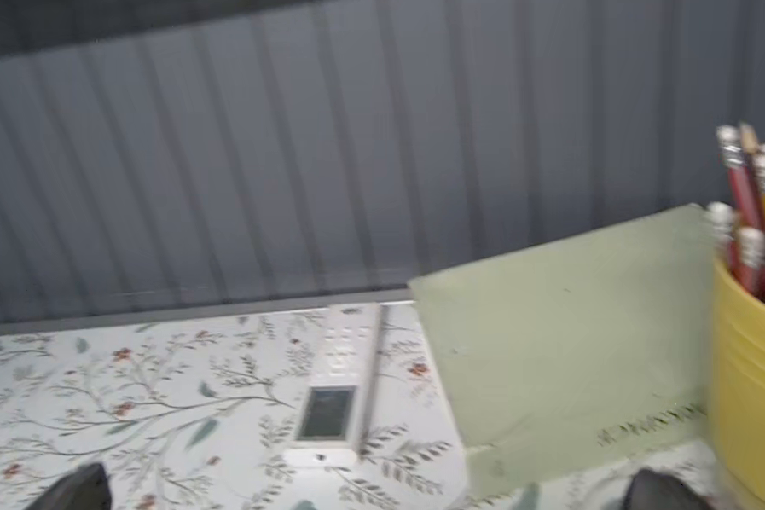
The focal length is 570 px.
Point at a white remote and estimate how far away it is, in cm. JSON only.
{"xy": [327, 437], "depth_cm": 41.6}
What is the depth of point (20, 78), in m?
0.577
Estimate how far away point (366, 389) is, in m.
0.454
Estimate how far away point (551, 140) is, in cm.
53.5
